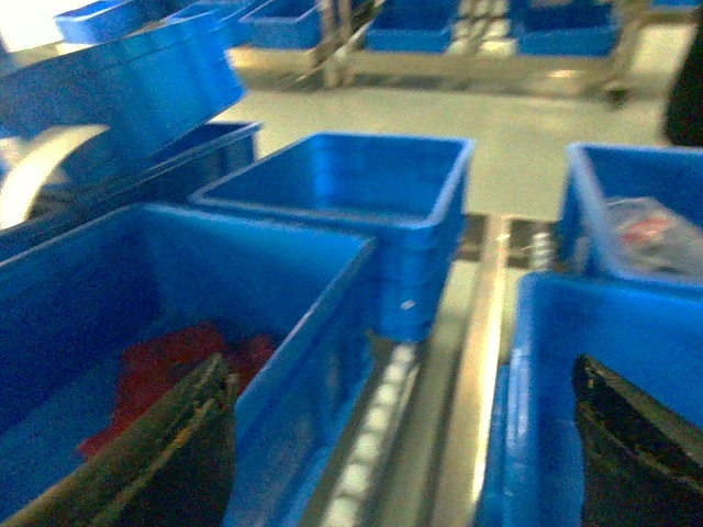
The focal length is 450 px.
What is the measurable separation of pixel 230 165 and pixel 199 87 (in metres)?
0.146

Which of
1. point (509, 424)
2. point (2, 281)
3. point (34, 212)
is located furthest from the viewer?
point (34, 212)

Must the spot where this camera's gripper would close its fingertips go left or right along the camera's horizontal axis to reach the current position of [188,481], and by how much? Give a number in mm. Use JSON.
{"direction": "left", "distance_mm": 38}

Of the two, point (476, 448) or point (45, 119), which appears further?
point (45, 119)

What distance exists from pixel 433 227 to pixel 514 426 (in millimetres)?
274

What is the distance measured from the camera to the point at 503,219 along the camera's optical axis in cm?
85.6

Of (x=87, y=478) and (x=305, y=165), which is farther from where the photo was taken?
(x=305, y=165)

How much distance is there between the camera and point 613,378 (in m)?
0.086

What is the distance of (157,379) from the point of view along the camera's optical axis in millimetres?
487

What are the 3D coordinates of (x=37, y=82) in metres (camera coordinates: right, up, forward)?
(-0.411, 0.243, 0.560)

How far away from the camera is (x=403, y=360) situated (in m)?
0.549

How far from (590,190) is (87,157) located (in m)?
0.690

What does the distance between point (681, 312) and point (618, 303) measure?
0.154 ft

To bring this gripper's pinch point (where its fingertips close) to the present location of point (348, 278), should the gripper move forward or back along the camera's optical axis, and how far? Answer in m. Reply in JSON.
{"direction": "forward", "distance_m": 0.294}

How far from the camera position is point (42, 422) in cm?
47.5

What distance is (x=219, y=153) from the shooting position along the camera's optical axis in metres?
0.830

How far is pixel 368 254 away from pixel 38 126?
48.6 cm

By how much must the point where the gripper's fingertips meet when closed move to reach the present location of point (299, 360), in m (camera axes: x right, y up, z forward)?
(-0.055, -0.041, 0.226)

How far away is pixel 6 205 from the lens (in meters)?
0.531

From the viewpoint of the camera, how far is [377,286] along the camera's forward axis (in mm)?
531

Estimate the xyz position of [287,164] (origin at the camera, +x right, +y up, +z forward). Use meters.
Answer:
(-0.137, 0.202, 0.813)

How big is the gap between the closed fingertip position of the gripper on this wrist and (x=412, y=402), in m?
0.464

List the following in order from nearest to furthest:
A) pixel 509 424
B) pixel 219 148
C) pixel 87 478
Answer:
pixel 87 478
pixel 509 424
pixel 219 148

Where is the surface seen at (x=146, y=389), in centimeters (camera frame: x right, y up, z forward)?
(-23.2, -12.5, 47.6)

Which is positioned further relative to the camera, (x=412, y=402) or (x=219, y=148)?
(x=219, y=148)

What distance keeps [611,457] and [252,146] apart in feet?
3.050

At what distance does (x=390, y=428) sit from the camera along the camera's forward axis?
0.470m
